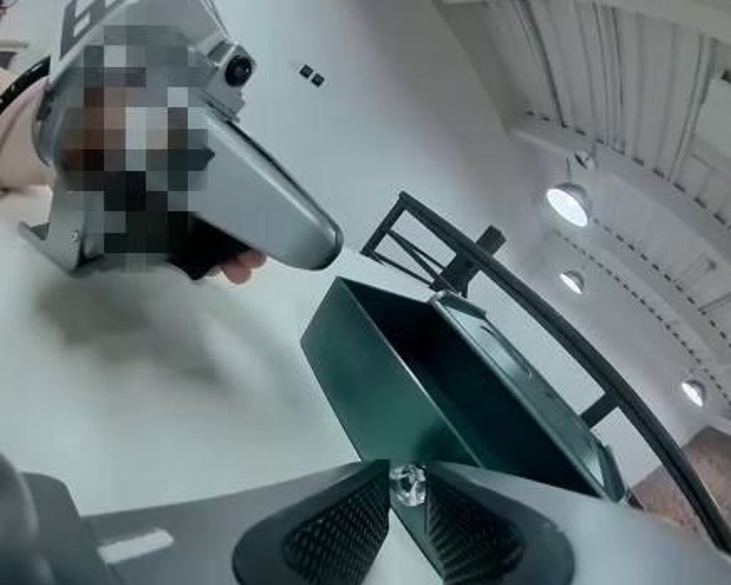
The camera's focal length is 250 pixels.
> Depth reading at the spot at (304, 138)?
Approximately 2.3m
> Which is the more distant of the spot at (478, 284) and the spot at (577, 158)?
The spot at (478, 284)
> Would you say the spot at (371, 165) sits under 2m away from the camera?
No
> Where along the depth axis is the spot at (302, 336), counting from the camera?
Approximately 0.2m
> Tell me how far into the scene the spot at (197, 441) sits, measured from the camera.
Approximately 0.1m
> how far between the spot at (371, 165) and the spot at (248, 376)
Approximately 2.9m
